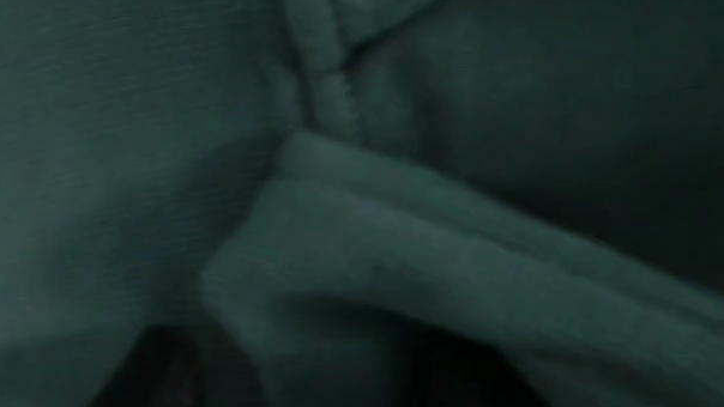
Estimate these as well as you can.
Query: From the camera, how far is pixel (168, 41) in mm? Tell me briefly.
Result: The depth of pixel (168, 41) is 107 mm.
Query: Please verify whether the lens is less than 60 mm from pixel (529, 145).
Result: No
Query: From this vantage point, how far off is pixel (408, 97) in mm? Tell me briefly.
Result: The camera sees pixel (408, 97) at a depth of 106 mm.
